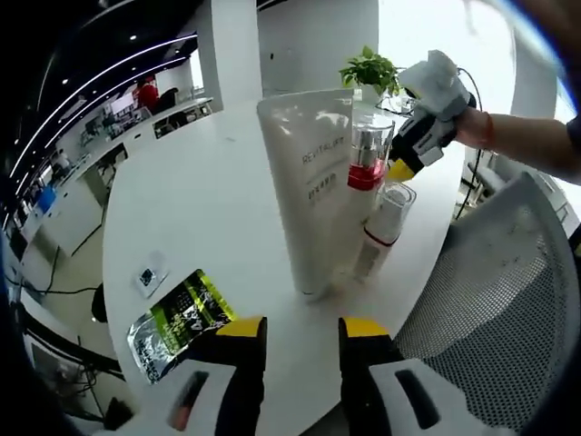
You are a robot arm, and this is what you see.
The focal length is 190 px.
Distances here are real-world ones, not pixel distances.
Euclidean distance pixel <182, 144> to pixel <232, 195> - 46.7 cm.
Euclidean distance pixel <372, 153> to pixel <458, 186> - 39.9 cm.
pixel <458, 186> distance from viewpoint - 33.5 cm.
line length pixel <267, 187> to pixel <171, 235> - 18.9 cm.
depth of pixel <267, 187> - 33.2 cm.
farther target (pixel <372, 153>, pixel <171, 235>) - Pixel <171, 235>.
